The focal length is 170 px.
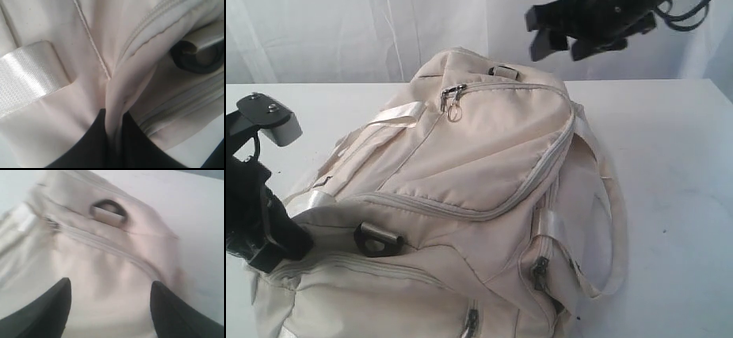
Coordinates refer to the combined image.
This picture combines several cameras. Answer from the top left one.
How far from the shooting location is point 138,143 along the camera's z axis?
7.6cm

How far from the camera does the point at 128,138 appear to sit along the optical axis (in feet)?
0.264

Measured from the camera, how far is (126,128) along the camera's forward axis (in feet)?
0.291

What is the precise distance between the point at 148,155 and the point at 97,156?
20 mm

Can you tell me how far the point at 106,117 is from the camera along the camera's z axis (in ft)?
0.336

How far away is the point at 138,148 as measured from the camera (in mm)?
72

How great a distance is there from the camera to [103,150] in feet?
0.230

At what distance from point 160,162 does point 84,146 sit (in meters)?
0.032

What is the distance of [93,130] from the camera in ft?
0.290

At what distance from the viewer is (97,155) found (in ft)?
0.223

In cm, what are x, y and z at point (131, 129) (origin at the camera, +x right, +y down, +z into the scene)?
(1.0, 2.7, 8.8)

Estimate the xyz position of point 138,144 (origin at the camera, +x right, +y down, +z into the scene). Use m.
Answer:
(0.012, 0.030, 0.075)
